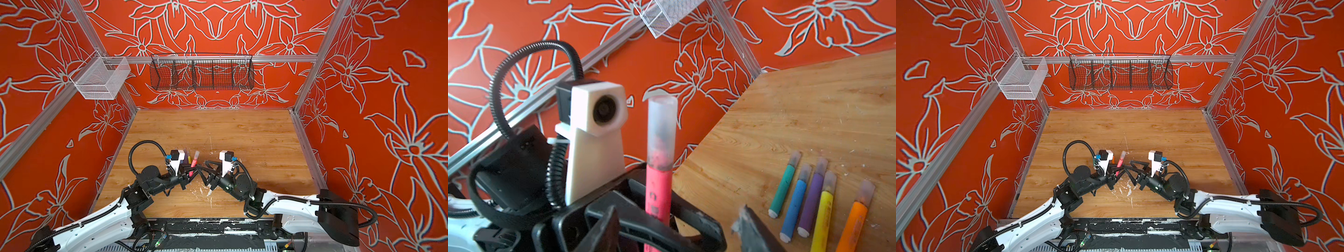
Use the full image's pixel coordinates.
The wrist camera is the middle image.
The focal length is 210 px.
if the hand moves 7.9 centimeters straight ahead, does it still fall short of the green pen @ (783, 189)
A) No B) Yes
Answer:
B) Yes
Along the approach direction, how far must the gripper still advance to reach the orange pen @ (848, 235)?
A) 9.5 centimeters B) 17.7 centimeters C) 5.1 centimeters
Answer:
A) 9.5 centimeters
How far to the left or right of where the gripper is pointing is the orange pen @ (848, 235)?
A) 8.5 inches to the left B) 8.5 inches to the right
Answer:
B) 8.5 inches to the right
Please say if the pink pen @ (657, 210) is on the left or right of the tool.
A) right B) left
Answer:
B) left
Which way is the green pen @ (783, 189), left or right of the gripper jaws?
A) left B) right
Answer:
B) right
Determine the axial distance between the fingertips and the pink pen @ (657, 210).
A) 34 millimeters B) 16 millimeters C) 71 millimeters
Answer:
B) 16 millimeters
